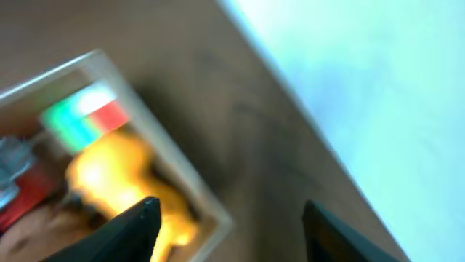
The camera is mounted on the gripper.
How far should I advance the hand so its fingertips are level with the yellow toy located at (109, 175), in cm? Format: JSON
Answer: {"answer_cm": 9.6}
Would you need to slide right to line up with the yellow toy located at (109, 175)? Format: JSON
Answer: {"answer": false}
